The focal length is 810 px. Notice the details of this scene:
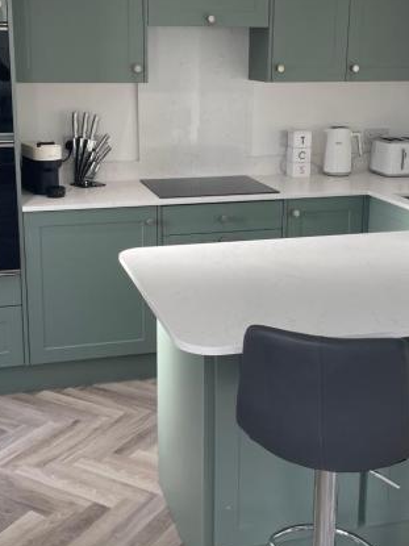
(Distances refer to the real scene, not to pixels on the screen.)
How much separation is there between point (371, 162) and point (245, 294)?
263 centimetres

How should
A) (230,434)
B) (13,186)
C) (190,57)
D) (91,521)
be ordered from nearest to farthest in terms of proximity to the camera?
(230,434), (91,521), (13,186), (190,57)

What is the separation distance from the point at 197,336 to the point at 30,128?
2.52 metres

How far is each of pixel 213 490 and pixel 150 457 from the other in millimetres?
1005

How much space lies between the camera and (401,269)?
2655 mm

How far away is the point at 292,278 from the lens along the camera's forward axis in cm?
253

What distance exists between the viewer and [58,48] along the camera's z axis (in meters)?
3.81

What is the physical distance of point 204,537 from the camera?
8.11 ft

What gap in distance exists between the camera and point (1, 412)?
3805mm

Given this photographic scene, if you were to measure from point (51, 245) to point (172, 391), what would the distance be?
4.52 feet

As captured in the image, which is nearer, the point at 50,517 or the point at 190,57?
the point at 50,517

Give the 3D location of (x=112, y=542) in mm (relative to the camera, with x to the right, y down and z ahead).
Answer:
(-315, 921, 2846)

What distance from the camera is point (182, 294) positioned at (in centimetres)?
235

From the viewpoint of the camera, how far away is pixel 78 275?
153 inches

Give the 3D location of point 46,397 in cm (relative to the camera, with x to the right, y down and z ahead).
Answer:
(-76, 60, 396)

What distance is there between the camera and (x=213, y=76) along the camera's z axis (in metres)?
4.44

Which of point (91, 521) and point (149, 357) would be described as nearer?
point (91, 521)

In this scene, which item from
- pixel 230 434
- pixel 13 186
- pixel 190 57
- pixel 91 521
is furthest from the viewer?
pixel 190 57

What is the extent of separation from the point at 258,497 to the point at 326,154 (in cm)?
256

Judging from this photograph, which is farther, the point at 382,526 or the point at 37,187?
the point at 37,187

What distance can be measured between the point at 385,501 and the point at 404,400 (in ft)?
2.87

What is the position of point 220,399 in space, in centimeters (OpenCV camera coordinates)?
(4, 36, 235)

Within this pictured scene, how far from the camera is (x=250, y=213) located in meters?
4.07
